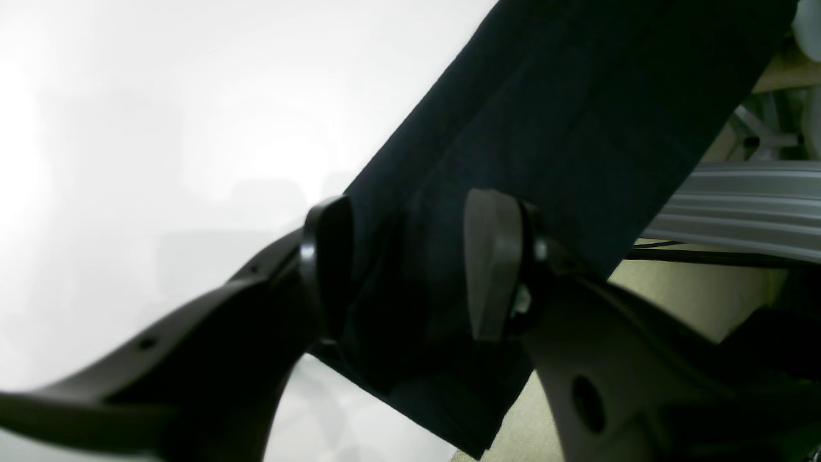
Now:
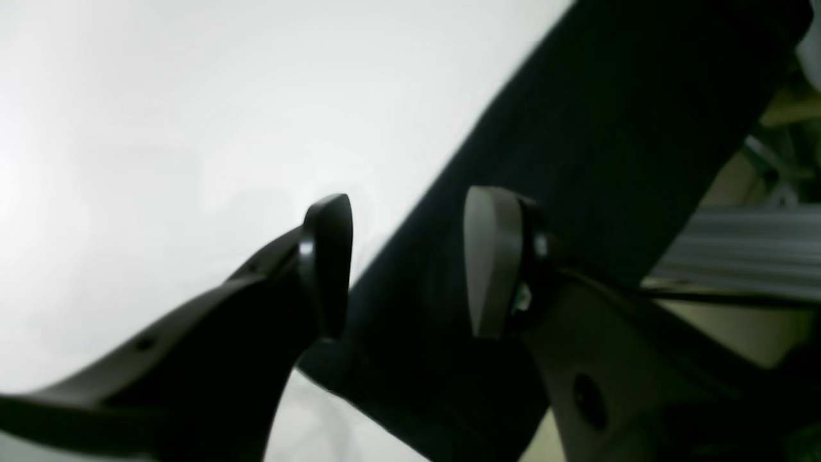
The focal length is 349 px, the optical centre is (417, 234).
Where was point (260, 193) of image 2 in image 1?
[198, 122]
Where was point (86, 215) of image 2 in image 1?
out of view
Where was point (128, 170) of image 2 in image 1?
[17, 85]
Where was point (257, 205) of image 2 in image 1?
[195, 137]
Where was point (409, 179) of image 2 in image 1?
[387, 113]
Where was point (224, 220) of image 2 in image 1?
[152, 155]
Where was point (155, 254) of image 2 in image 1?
[64, 197]
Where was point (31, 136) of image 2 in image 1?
out of view
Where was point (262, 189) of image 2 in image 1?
[200, 118]
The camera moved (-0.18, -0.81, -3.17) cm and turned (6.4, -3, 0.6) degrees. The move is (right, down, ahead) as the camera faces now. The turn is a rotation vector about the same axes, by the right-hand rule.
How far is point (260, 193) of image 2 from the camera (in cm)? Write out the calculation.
In image 1: (198, 122)
Lens distortion: small
Corrected for the turn = (198, 122) rotated by (-6.4, 3, -0.6) degrees = (227, 168)
Disparity in x = 227 - 260 = -33 px
Pixels from centre = 227 - 417 = -190 px
Depth = (focal length * move right - pixels from centre * move ahead) / disparity = (349 * (-0.18) - (-190) * (-3.17)) / (-33) = (-62.82 - 602.3) / (-33) = -665.12 / (-33) = 20.2 cm
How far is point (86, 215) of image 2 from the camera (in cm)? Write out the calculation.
In image 1: out of view, so can't triangulate
Estimated depth: about 17.3 cm
